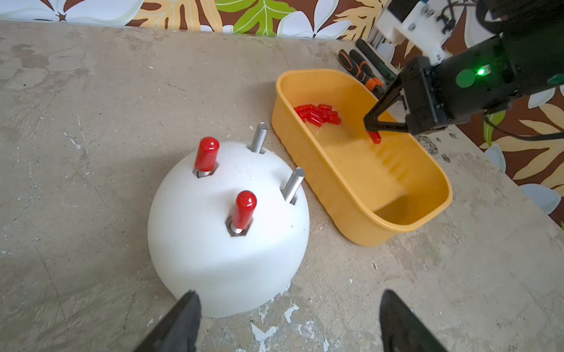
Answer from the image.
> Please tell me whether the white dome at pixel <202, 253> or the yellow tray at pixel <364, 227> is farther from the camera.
the yellow tray
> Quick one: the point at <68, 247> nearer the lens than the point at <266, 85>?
yes
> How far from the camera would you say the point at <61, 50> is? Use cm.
34.3 cm
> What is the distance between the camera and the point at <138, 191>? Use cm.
27.0 cm
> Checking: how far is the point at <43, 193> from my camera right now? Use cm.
24.2 cm
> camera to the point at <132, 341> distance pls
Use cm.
20.5 cm
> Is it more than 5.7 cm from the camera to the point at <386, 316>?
yes
